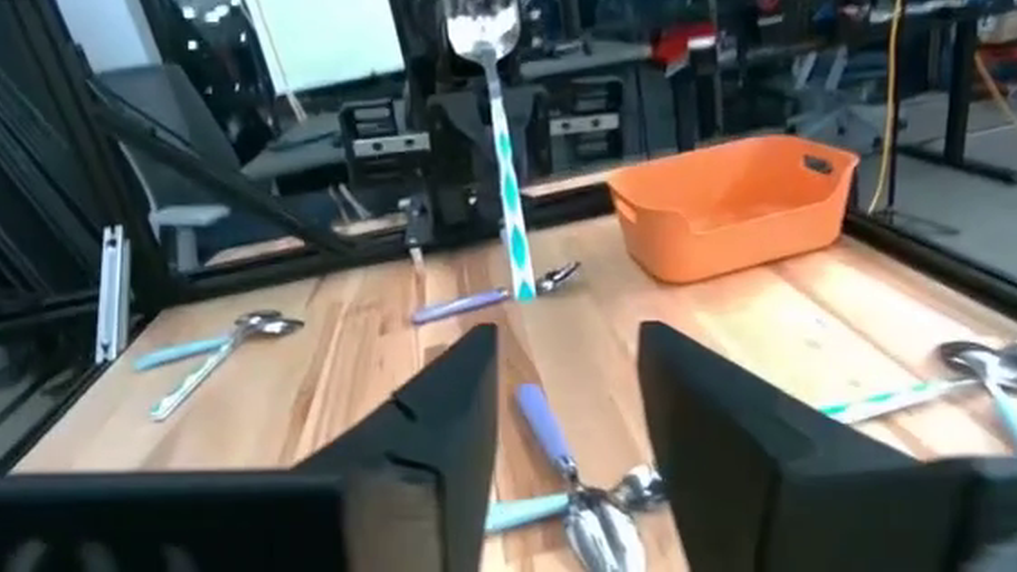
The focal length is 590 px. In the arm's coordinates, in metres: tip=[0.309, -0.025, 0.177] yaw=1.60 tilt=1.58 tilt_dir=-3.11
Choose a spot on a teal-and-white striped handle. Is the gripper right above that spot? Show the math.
Teal-and-white striped handle: at (878, 406)
Spot straight below the gripper: below the image
Gap right in the image: about 0.171 m
Gap up in the image: about 0.189 m
Image right, in the arm's axes = (cos(yaw), sin(yaw)) = (cos(1.60), sin(1.60)) = (-0.029, 1.000)
Image up, in the arm's axes = (-sin(yaw), cos(yaw)) = (-1.000, -0.029)
Move = gap right * image right + gap up * image up = 0.171 * (-0.029, 1.000) + 0.189 * (-1.000, -0.029) = (-0.194, 0.166) m
New position = tip + move = (0.309, -0.025) + (-0.194, 0.166) = (0.115, 0.141) m
Distance to move = sqrt((-0.194)^2 + 0.166^2) = 0.255 m
Lined up (within 0.02 m)? 0.255 >= 0.02, so no
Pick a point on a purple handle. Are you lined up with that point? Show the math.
Purple handle: at (532, 400)
Spot straight below the gripper: below the image
Gap right in the image: about -0.030 m
Gap up in the image: about 0.241 m
Image right, in the arm's axes = (cos(yaw), sin(yaw)) = (cos(1.60), sin(1.60)) = (-0.029, 1.000)
Image up, in the arm's axes = (-sin(yaw), cos(yaw)) = (-1.000, -0.029)
Move = gap right * image right + gap up * image up = -0.030 * (-0.029, 1.000) + 0.241 * (-1.000, -0.029) = (-0.240, -0.037) m
New position = tip + move = (0.309, -0.025) + (-0.240, -0.037) = (0.069, -0.062) m
Distance to move = sqrt((-0.240)^2 + (-0.037)^2) = 0.243 m
Lined up (within 0.02 m)? 0.243 >= 0.02, so no
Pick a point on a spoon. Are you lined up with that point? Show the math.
Spoon: at (637, 496)
Spot straight below the gripper: below the image
Gap right in the image: about 0.023 m
Gap up in the image: about 0.151 m
Image right, in the arm's axes = (cos(yaw), sin(yaw)) = (cos(1.60), sin(1.60)) = (-0.029, 1.000)
Image up, in the arm's axes = (-sin(yaw), cos(yaw)) = (-1.000, -0.029)
Move = gap right * image right + gap up * image up = 0.023 * (-0.029, 1.000) + 0.151 * (-1.000, -0.029) = (-0.152, 0.019) m
New position = tip + move = (0.309, -0.025) + (-0.152, 0.019) = (0.157, -0.006) m
Distance to move = sqrt((-0.152)^2 + 0.019^2) = 0.153 m
Lined up (within 0.02 m)? 0.153 >= 0.02, so no
